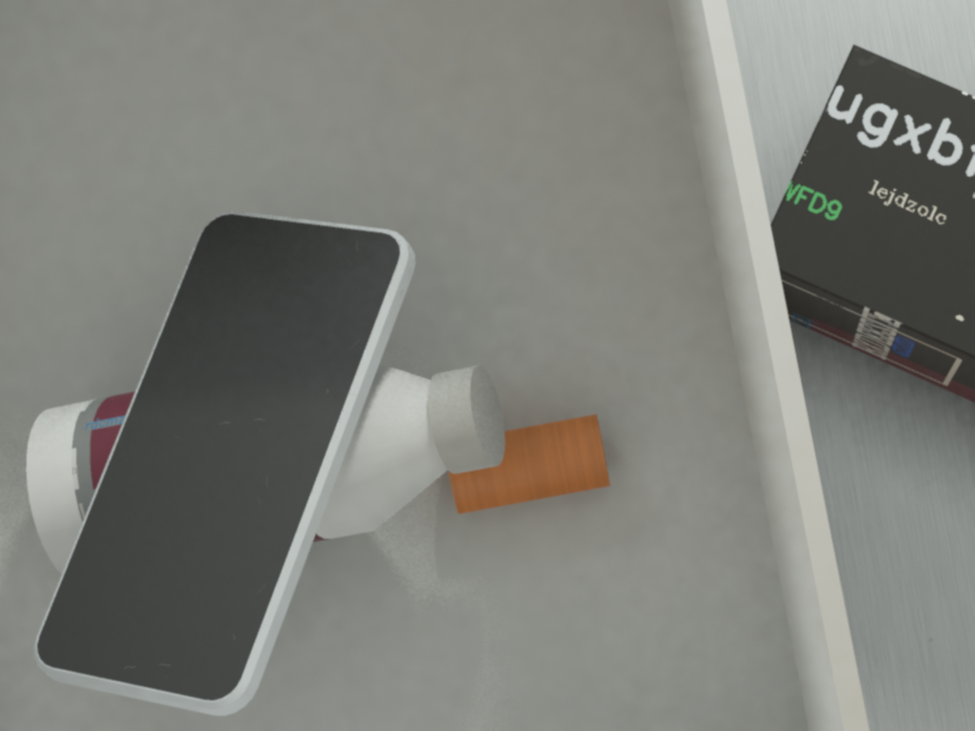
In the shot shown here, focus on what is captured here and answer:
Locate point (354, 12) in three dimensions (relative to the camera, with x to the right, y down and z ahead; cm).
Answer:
(-4.2, -11.2, 101.8)

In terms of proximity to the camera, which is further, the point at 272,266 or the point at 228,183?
the point at 228,183

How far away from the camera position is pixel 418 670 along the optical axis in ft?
3.242

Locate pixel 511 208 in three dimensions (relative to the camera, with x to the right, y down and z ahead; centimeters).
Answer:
(0.8, -4.9, 100.6)

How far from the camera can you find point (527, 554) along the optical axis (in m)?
0.991

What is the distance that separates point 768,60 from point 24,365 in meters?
0.254

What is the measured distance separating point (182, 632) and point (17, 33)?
9.10 inches

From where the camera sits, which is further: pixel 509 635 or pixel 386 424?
pixel 509 635

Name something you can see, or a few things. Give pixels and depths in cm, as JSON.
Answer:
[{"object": "cylinder", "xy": [537, 466], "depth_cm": 97.2}]

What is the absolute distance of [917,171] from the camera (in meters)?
0.924

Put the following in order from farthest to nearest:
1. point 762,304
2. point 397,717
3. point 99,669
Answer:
1. point 397,717
2. point 99,669
3. point 762,304

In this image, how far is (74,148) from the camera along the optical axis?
101.8 centimetres

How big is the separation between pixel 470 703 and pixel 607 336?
4.80 inches

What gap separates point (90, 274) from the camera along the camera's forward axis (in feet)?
3.321

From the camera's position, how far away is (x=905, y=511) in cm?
98.8

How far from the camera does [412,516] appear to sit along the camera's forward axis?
99.5 cm

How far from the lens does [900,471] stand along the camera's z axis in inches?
38.97

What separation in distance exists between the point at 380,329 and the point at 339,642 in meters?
0.120
